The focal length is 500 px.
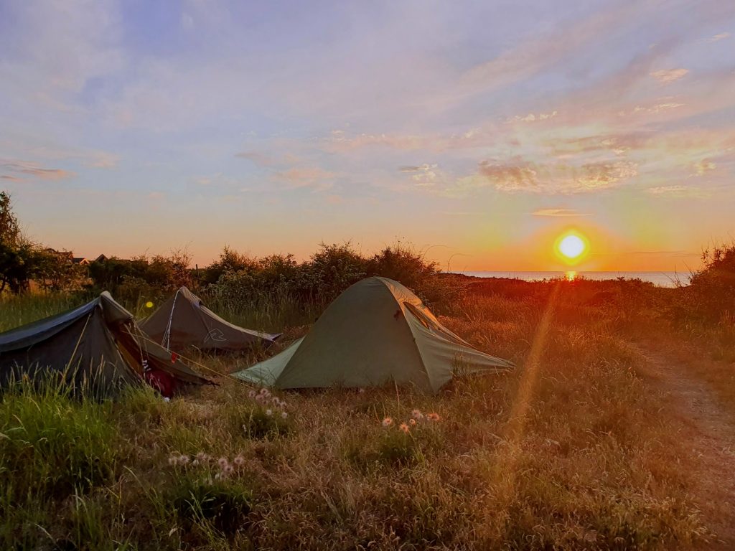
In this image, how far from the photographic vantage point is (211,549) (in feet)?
10.1

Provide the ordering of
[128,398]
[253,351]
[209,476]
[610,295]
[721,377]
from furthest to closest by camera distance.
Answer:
[610,295]
[253,351]
[721,377]
[128,398]
[209,476]

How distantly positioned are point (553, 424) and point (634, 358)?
11.6 feet

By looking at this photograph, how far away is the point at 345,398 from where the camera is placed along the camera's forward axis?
19.7 ft

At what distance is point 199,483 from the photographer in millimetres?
3475

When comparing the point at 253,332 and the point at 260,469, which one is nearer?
the point at 260,469

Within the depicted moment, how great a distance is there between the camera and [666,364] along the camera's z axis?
27.1 feet

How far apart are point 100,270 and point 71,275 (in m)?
1.66

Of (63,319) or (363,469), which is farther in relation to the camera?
(63,319)

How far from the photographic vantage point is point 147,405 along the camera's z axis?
204 inches

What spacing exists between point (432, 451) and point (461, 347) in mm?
2750

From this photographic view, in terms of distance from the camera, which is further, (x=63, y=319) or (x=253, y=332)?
(x=253, y=332)

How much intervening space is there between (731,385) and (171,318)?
8.92m

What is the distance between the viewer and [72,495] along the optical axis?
354cm

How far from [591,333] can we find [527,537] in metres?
7.00

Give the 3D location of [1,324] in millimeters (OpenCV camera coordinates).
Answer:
(-7177, 965, 9820)

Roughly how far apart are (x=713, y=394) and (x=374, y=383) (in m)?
4.51

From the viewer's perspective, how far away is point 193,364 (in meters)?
8.24

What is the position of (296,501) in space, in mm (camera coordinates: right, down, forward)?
(-498, 1590, 3523)

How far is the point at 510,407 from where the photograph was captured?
217 inches

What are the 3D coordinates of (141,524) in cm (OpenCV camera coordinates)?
(-149, 164, 330)

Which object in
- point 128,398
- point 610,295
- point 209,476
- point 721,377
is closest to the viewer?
point 209,476

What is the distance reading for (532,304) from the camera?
14.1m
